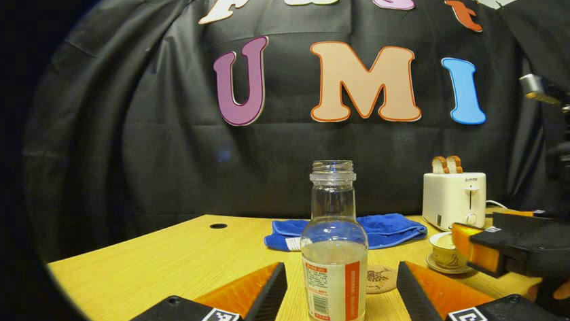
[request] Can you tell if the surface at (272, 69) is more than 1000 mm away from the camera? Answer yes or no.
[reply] No.
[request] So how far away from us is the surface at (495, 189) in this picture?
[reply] 473 mm.
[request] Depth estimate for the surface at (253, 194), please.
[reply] 678 mm.
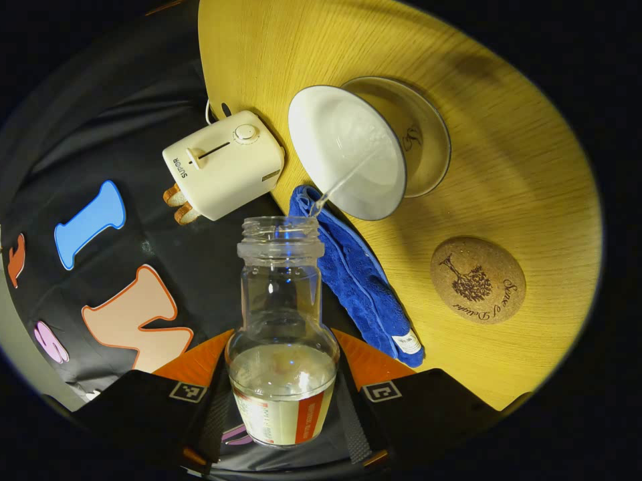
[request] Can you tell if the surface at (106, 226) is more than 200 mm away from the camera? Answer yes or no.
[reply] Yes.
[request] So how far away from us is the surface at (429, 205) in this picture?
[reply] 155 mm.
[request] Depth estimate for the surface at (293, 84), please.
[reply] 171 mm.
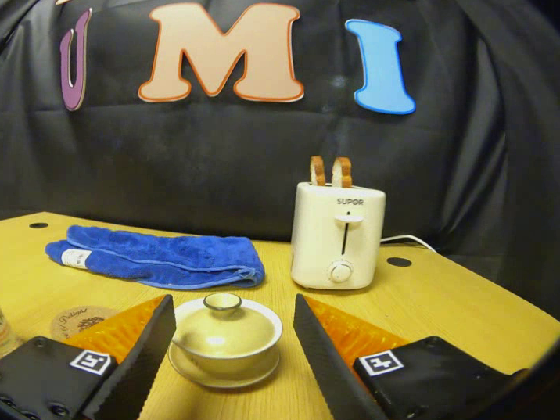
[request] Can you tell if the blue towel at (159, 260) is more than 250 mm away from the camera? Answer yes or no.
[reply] Yes.
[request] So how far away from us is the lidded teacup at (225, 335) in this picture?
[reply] 153 mm.
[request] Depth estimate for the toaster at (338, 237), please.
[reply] 342 mm.
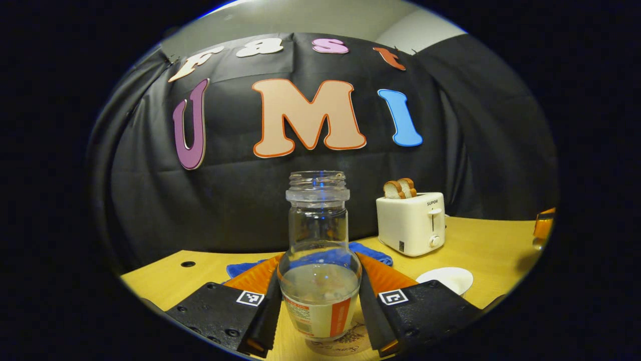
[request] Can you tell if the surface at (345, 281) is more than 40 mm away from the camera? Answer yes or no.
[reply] Yes.
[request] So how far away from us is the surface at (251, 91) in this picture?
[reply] 400 mm.
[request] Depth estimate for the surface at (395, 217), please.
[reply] 355 mm.
